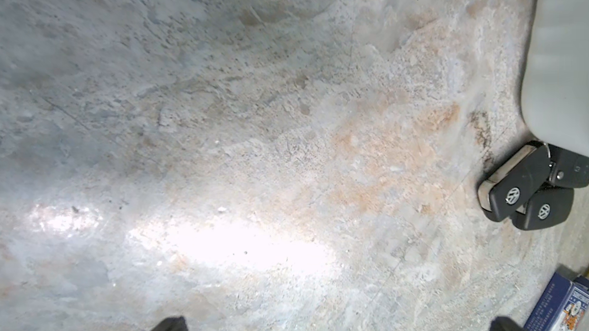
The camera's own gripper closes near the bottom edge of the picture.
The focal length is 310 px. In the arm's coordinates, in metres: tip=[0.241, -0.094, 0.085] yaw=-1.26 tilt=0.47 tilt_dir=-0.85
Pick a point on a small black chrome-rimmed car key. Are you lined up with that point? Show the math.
Small black chrome-rimmed car key: at (516, 180)
Where the gripper would land: (273, 218)
Gap right in the image ≈ 0.171 m
Gap up in the image ≈ -0.003 m
Image right, in the arm's axes = (cos(yaw), sin(yaw)) = (cos(-1.26), sin(-1.26)) = (0.306, -0.952)
Image up, in the arm's axes = (-sin(yaw), cos(yaw)) = (0.952, 0.306)
Move = gap right * image right + gap up * image up = 0.171 * (0.306, -0.952) + (-0.003) * (0.952, 0.306) = (0.049, -0.164) m
Target = tip + move = (0.241, -0.094) + (0.049, -0.164) = (0.290, -0.258) m
Length of the move = sqrt(0.049^2 + (-0.164)^2) = 0.171 m
Lined up (within 0.02 m)? 0.171 >= 0.02, so no
